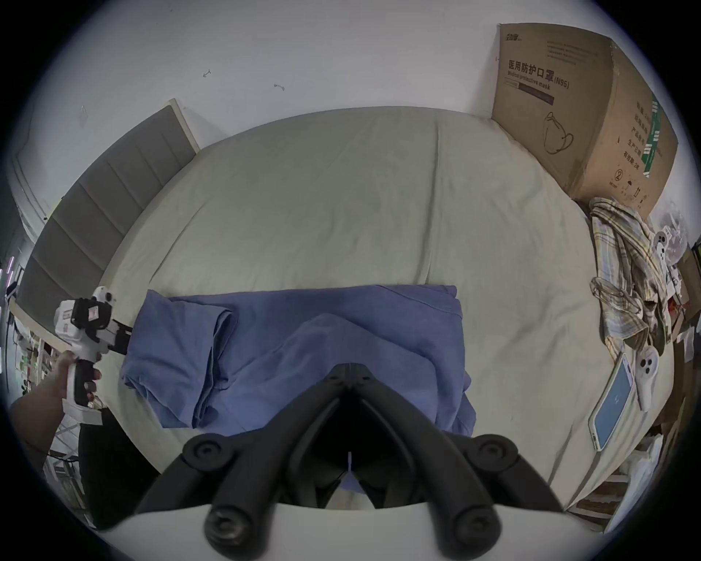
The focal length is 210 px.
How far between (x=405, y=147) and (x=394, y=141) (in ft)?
0.14

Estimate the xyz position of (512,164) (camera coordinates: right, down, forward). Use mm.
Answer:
(396, -286, 351)

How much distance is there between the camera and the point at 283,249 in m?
0.28

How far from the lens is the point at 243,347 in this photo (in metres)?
0.21

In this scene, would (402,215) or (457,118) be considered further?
(457,118)

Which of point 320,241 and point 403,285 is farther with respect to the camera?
point 320,241

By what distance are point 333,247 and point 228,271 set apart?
0.16m

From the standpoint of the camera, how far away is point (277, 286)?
0.24 meters

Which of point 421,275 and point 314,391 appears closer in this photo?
point 314,391

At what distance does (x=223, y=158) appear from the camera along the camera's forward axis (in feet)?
1.88

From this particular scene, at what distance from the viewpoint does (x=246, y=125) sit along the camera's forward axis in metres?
0.75

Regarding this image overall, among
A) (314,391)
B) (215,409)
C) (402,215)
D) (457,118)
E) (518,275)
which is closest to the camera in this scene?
(314,391)

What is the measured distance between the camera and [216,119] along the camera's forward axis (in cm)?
69.4

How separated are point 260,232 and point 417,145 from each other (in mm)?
400

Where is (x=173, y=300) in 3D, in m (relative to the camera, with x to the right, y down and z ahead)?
(-0.286, 0.031, 0.256)

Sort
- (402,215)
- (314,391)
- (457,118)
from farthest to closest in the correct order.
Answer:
(457,118) > (402,215) > (314,391)

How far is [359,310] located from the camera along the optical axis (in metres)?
0.21

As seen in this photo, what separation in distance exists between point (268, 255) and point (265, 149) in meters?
0.46

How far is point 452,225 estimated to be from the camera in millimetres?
262

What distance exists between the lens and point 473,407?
149 millimetres

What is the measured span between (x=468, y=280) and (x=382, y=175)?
0.24 meters

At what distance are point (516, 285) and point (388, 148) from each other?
38.3cm

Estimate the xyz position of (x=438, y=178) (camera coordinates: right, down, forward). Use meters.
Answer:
(0.160, -0.187, 0.325)
